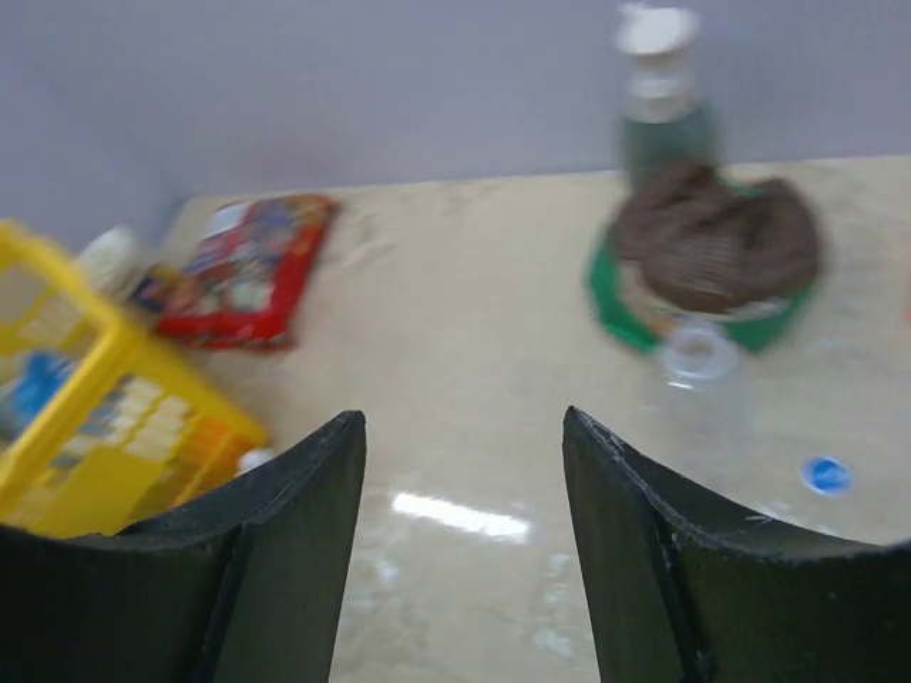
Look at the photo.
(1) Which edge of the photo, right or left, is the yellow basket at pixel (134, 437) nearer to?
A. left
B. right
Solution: A. left
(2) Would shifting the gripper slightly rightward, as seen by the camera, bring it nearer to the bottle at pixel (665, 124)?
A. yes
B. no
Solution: A. yes
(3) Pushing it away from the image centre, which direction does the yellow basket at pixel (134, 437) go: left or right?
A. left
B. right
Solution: A. left
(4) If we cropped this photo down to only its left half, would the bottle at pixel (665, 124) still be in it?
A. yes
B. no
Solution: B. no
